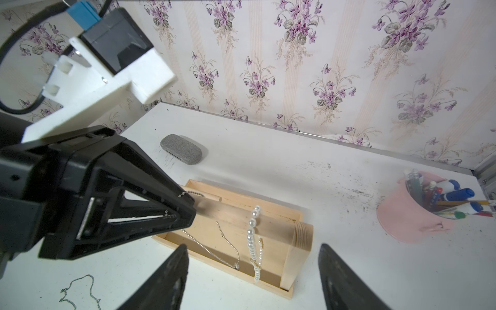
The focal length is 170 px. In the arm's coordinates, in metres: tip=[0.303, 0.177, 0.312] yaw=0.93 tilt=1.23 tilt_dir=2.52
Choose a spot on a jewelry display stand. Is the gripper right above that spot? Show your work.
Jewelry display stand: at (224, 206)
Where the gripper would land: (261, 309)
Error right in the image: about -0.031 m
Error up in the image: about 0.058 m
Image right, in the arm's axes = (cos(yaw), sin(yaw)) = (cos(0.93), sin(0.93)) = (0.598, 0.802)
Image up, in the arm's axes = (-sin(yaw), cos(yaw)) = (-0.802, 0.598)
Move = error right * image right + error up * image up = -0.031 * (0.598, 0.802) + 0.058 * (-0.802, 0.598) = (-0.065, 0.010) m
Goal = tip + move = (0.303, 0.177) + (-0.065, 0.010) = (0.238, 0.187) m
Length of the move = sqrt((-0.065)^2 + 0.010^2) = 0.066 m
Lined up (within 0.02 m)? 0.066 >= 0.02, so no
